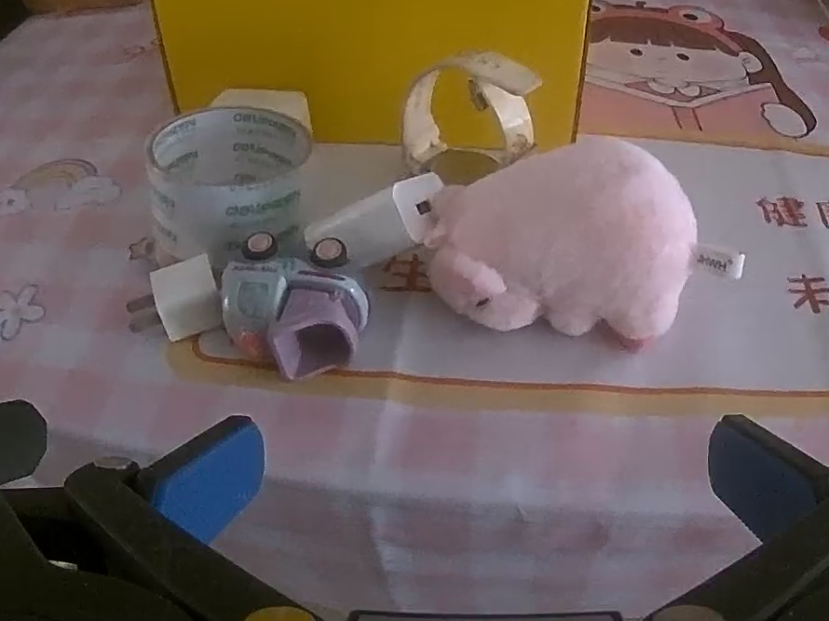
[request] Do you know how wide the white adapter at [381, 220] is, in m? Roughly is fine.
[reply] 0.03 m
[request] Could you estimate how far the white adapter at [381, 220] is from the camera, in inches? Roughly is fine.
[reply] 11 in
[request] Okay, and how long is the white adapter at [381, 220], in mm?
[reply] 57 mm
